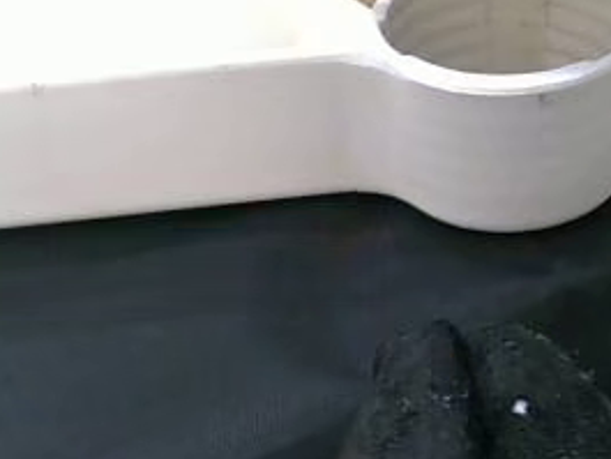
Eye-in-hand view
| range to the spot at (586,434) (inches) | 2.8 |
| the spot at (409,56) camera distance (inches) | 7.9 |
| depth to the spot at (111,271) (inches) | 8.4 |
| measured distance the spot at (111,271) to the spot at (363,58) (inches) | 2.9 |
